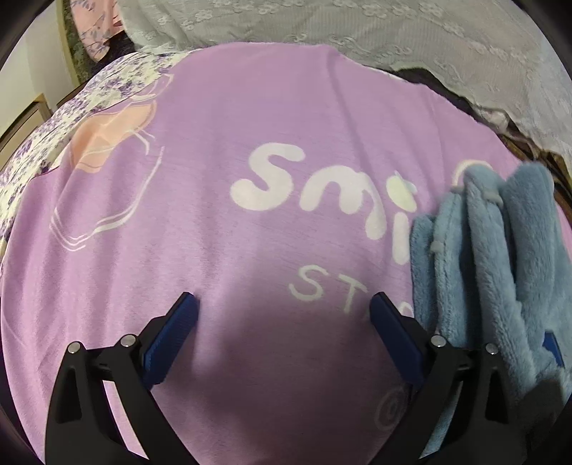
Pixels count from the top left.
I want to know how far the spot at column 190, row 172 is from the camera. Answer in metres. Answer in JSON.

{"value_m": 0.154}

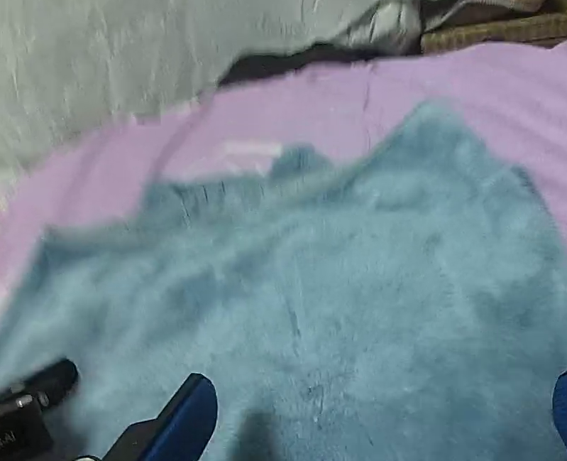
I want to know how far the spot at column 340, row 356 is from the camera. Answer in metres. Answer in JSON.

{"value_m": 0.143}

